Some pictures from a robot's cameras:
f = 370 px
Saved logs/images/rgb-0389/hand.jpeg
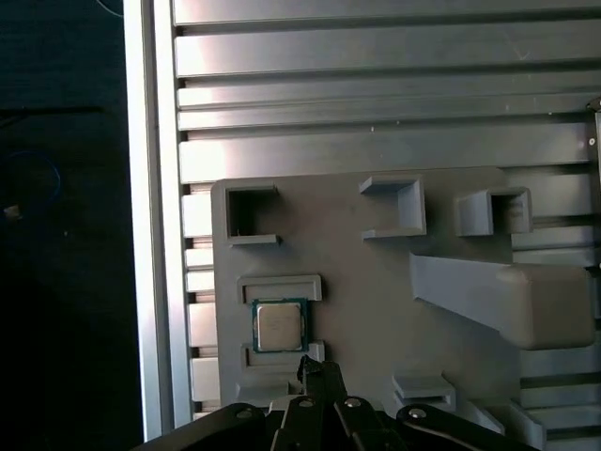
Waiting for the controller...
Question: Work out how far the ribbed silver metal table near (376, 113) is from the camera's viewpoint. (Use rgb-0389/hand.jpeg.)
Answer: From where the picture was taken, the ribbed silver metal table near (376, 113) is about 11.0 inches away.

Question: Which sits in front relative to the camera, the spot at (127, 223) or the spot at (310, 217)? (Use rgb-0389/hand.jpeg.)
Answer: In the comparison between the spot at (127, 223) and the spot at (310, 217), the closer to the camera is the spot at (310, 217).

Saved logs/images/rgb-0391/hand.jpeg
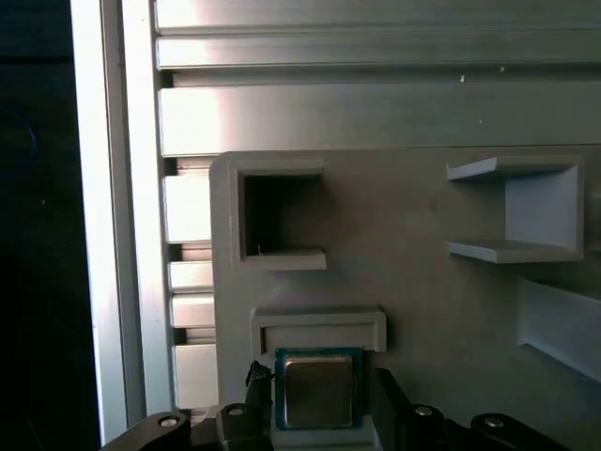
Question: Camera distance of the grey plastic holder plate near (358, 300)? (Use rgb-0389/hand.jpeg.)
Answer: From where the picture was taken, the grey plastic holder plate near (358, 300) is about 10.5 inches away.

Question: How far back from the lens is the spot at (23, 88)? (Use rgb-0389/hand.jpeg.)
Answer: The range from the camera to the spot at (23, 88) is 44.3 inches.

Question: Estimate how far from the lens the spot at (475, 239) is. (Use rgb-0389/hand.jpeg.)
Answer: From where the picture was taken, the spot at (475, 239) is about 10.7 inches away.

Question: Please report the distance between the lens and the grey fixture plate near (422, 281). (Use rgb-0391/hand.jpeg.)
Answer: In camera coordinates, the grey fixture plate near (422, 281) has a depth of 6.7 inches.

